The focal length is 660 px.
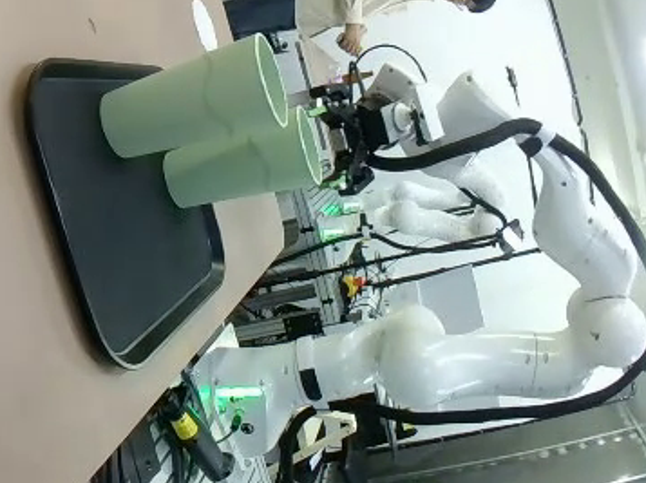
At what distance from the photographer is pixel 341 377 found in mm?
986

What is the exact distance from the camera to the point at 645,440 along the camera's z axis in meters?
3.987

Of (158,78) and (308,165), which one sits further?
(308,165)

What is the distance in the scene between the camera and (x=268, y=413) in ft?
3.236

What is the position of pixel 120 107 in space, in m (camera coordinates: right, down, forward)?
(-0.175, -0.120, 0.549)

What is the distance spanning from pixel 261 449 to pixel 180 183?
0.522 meters

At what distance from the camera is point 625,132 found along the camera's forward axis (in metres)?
3.873

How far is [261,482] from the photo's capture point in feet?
3.719

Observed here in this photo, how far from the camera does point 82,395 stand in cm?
44.2

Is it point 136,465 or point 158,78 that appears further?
point 136,465

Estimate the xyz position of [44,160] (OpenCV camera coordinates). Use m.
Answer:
(-0.199, -0.061, 0.442)

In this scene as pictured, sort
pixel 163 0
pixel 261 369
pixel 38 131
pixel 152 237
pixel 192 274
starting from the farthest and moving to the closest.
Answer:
pixel 261 369 → pixel 163 0 → pixel 192 274 → pixel 152 237 → pixel 38 131

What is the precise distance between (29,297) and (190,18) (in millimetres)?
664

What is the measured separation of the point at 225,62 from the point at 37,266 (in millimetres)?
230

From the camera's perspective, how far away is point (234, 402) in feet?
3.110

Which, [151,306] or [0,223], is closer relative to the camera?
[0,223]

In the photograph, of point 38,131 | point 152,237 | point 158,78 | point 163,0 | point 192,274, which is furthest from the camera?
point 163,0

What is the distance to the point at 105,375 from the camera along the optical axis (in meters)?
0.484

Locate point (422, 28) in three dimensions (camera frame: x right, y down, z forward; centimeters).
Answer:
(50.4, -104.4, 310.0)

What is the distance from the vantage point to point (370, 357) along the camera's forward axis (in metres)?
0.992

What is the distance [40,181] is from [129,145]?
124mm

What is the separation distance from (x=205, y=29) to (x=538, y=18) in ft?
8.331

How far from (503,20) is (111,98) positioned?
114.52 inches
